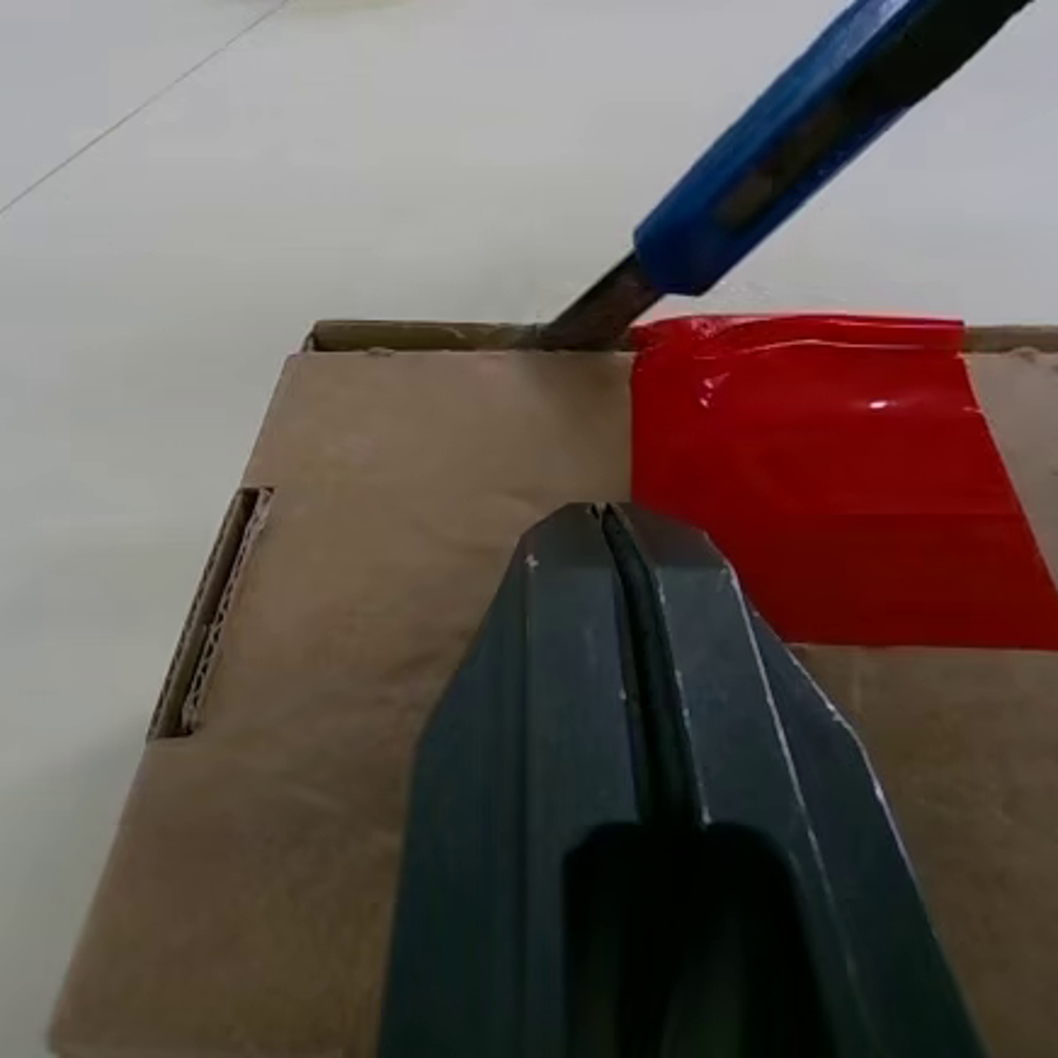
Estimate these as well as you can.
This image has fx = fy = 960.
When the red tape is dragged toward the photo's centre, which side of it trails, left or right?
right
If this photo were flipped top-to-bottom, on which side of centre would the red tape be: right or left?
right
